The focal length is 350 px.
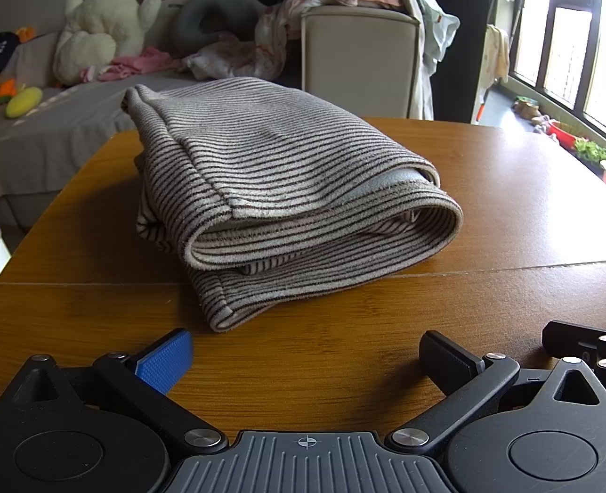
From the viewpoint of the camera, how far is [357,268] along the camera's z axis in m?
0.18

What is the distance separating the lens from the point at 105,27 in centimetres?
99.9

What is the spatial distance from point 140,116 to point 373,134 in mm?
142

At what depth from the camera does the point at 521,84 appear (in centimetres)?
269.5

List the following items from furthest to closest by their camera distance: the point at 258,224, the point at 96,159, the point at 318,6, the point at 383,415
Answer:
the point at 318,6, the point at 96,159, the point at 258,224, the point at 383,415

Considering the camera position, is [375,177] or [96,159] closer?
[375,177]

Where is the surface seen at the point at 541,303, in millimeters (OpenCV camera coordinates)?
(142, 34, 173)

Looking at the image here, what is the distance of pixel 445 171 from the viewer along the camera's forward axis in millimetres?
295

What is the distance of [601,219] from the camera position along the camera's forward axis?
0.804 feet

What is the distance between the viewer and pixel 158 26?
3.413 feet

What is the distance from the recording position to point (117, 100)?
80.5 cm

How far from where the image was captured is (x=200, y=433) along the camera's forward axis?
0.06 metres

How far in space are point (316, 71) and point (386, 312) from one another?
63.7cm

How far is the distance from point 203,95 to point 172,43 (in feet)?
3.76

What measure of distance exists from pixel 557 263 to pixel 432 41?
35.06 inches

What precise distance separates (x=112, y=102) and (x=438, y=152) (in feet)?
2.81

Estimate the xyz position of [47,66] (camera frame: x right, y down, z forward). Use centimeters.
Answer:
(-119.9, -84.6, 116.4)

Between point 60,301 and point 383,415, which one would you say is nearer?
point 383,415

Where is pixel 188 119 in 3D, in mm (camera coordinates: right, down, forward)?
(-66, -73, 186)

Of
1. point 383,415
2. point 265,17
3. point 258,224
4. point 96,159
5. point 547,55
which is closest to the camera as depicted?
point 383,415

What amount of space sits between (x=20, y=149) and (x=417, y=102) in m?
1.15

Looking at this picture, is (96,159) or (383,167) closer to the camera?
(383,167)

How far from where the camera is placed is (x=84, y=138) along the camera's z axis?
2.514 feet
